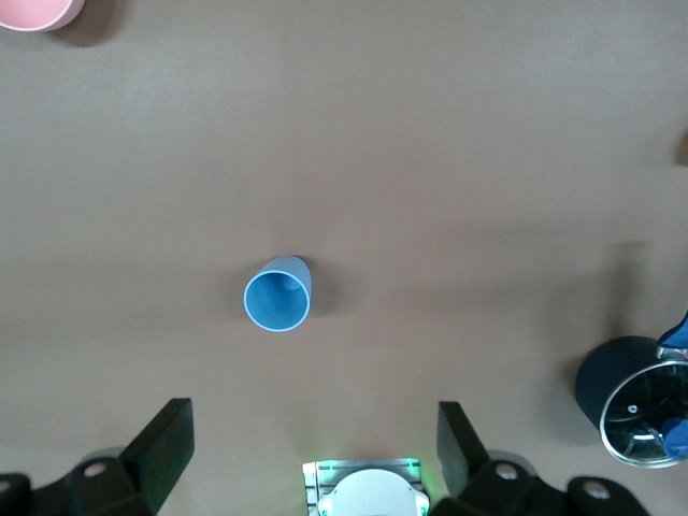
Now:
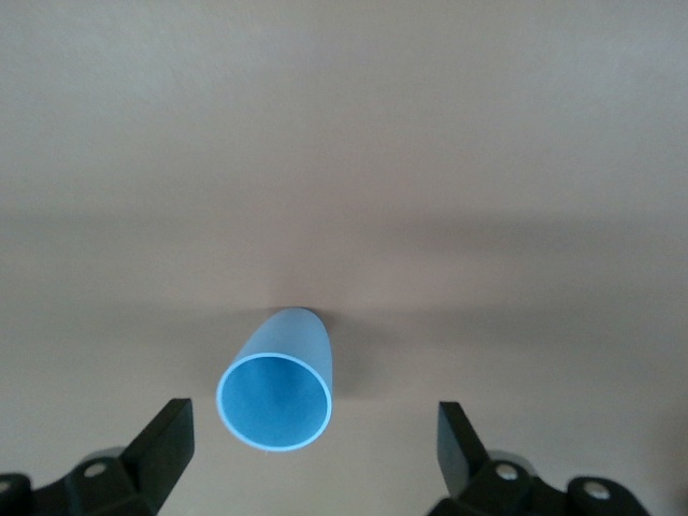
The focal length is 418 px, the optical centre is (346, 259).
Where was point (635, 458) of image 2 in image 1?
[523, 342]
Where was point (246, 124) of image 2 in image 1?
[247, 141]
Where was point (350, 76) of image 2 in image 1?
[307, 108]
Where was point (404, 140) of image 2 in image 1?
[344, 143]
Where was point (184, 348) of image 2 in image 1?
[218, 288]
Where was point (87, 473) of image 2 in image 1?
on the gripper
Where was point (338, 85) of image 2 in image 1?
[300, 114]
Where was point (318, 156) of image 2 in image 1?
[292, 157]
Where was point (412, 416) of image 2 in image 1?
[370, 324]
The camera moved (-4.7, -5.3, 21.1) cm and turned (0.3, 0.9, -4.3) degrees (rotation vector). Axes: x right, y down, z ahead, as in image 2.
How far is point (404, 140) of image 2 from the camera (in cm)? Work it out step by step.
Same point in image 1: (344, 143)
Lens distortion: small
With the camera's turn undone = (344, 143) rotated by (-0.3, -0.9, 4.3) degrees = (346, 145)
Disparity in x = 346 - 404 = -58 px
Pixels from centre = 346 - 346 = 0 px
Depth = (focal length · move right - pixels from centre · move ahead) / disparity = (418 · (-4.7) - 0 · 21.1) / (-58) = (-1964.6 - 0) / (-58) = -1964.6 / (-58) = 33.9 cm
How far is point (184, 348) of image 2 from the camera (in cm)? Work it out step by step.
Same point in image 1: (218, 288)
Lens distortion: small
With the camera's turn undone = (218, 288) rotated by (-0.3, -0.9, 4.3) degrees = (209, 280)
Disparity in y = 280 - 348 = -68 px
Pixels from centre = 280 - 259 = 21 px
Depth = (focal length · move down - pixels from centre · move ahead) / disparity = (418 · (-5.3) - 21 · 21.1) / (-68) = (-2215.4 - 443.1) / (-68) = -2658.5 / (-68) = 39.1 cm
